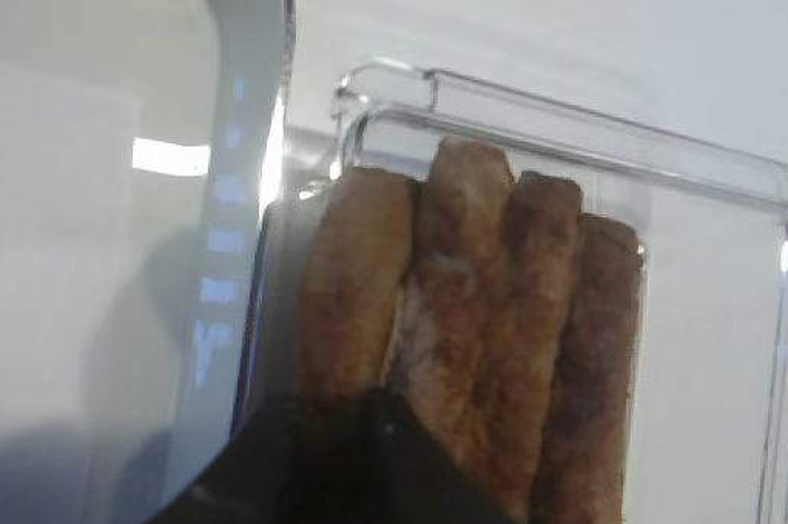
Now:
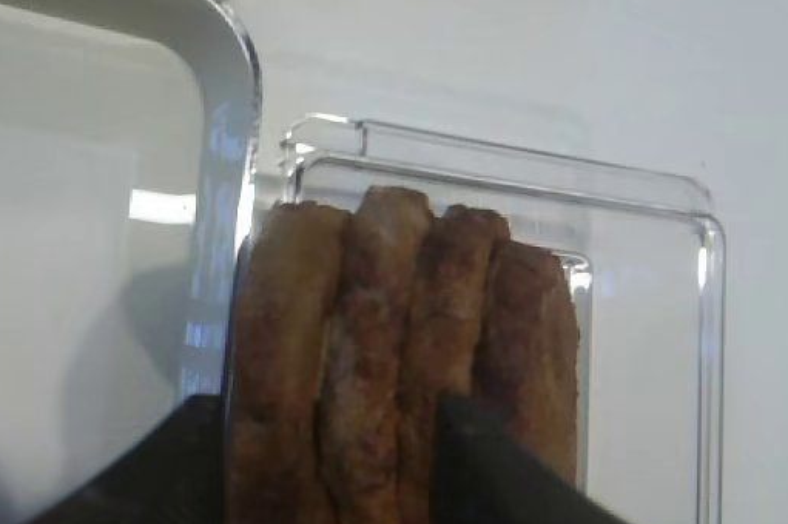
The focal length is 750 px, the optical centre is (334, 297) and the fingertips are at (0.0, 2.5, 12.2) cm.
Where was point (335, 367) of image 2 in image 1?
[409, 349]
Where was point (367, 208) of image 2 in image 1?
[445, 162]
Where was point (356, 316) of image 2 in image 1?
[438, 290]
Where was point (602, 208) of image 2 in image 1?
[672, 189]
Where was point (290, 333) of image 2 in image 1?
[365, 312]
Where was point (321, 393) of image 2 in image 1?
[387, 380]
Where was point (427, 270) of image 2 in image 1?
[510, 241]
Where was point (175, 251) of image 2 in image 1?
[185, 213]
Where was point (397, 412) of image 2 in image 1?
[471, 406]
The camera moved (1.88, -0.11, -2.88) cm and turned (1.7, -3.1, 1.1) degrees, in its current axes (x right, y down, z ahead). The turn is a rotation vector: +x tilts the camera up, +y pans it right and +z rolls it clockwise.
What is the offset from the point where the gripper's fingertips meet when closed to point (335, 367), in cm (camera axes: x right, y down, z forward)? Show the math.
Same point in image 1: (409, 349)
Lens distortion: small
Without the rotation = (409, 349) rotated by (-1.7, 3.1, -1.1) degrees = (452, 370)
Shift in x = 452 − 335 = 117 px
Pixels from centre = 452 − 334 = 118 px
Depth = (focal length × move right − pixels from centre × move ahead) / shift = (750 × 1.88 − 118 × (-2.88)) / 117 = (1410 − (-339.84)) / 117 = 1749.84 / 117 = 15.0 cm
Right of the camera = (x − centre x) × depth / focal length = (335 − 334) × 15.0 / 750 = 0.0 cm
Down from the camera = (y − centre y) × depth / focal length = (367 − 297) × 15.0 / 750 = 1.4 cm
Offset = (right, down, depth) − fingertips = (0.0, 1.4, 15.0) − (0.0, 2.5, 12.2) = (0.0, -1.1, 2.8) cm
Between the fingers? no
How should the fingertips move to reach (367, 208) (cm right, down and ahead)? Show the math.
Same point in image 1: (445, 162)
Lens distortion: small
Without the rotation = (445, 162) rotated by (-1.7, 3.1, -1.1) degrees = (484, 181)
Shift in x = 484 − 367 = 117 px
Pixels from centre = 484 − 334 = 150 px
Depth = (focal length × move right − pixels from centre × move ahead) / shift = (750 × 1.88 − 150 × (-2.88)) / 117 = (1410 − (-432)) / 117 = 1842 / 117 = 15.7 cm
Right of the camera = (x − centre x) × depth / focal length = (367 − 334) × 15.7 / 750 = 0.7 cm
Down from the camera = (y − centre y) × depth / focal length = (208 − 297) × 15.7 / 750 = -1.9 cm
Offset = (right, down, depth) − fingertips = (0.7, -1.9, 15.7) − (0.0, 2.5, 12.2) = (0.7, -4.4, 3.5) cm
Between the fingers? no
